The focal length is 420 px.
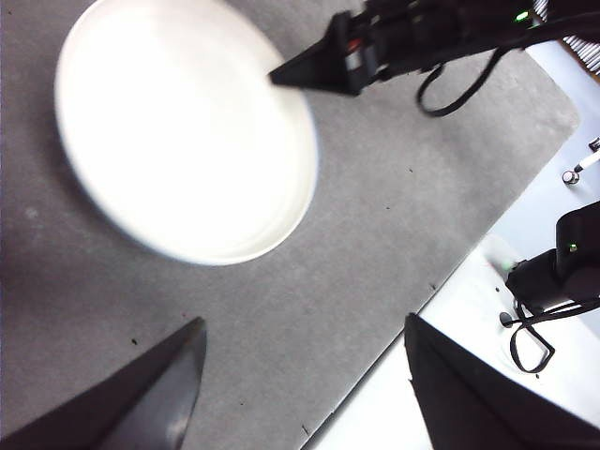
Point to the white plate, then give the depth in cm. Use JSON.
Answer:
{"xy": [183, 127], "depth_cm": 33.9}

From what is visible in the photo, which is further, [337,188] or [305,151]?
[337,188]

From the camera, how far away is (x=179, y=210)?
33.4cm

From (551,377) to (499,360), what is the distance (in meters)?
0.080

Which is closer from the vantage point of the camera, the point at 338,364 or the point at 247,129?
the point at 247,129

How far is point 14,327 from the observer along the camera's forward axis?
1.009 ft

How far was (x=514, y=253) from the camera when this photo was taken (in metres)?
0.574

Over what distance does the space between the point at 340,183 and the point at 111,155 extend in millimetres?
264

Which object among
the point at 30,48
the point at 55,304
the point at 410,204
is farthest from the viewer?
the point at 410,204

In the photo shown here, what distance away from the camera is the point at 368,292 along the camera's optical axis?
45.0cm

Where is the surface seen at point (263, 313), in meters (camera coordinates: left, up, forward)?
(0.040, -0.081, 0.391)

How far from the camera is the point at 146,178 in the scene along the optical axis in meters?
0.329

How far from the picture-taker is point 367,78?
35.4 centimetres

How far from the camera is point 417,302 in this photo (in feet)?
1.546

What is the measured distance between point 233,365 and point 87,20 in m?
0.277

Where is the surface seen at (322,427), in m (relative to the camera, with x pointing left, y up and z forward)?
(-0.013, -0.174, 0.367)

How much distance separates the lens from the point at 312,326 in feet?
1.333

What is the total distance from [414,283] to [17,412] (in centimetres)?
37.7
